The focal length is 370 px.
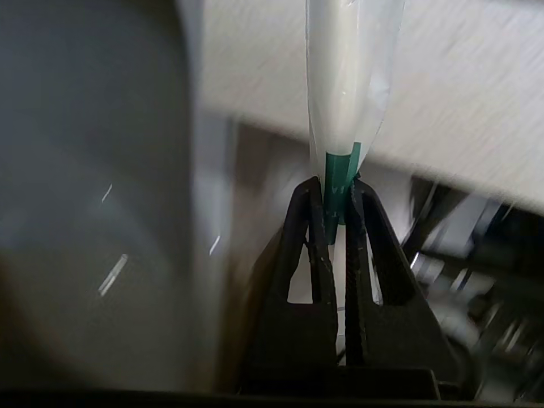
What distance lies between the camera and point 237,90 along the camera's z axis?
0.316 m

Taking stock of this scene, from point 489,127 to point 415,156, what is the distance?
0.055 meters

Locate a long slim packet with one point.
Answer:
(345, 107)

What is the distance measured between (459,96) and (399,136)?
0.050m

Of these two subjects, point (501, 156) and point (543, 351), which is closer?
point (501, 156)

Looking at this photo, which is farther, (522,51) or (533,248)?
(533,248)

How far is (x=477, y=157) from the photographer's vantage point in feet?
0.876

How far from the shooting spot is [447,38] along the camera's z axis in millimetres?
236

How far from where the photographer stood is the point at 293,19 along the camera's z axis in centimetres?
27.0

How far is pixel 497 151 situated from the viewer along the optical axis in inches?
10.23

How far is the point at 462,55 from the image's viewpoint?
0.780ft

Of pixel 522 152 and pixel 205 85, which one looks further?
pixel 205 85

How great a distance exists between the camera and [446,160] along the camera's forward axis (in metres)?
0.277

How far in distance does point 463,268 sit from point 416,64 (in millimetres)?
212

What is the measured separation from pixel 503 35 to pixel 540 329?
289mm

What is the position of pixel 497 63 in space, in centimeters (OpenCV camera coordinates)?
(14.6, -9.1, 23.2)

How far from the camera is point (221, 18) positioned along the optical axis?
0.290 meters

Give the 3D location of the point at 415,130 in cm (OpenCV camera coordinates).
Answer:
(10.7, -5.6, 27.5)
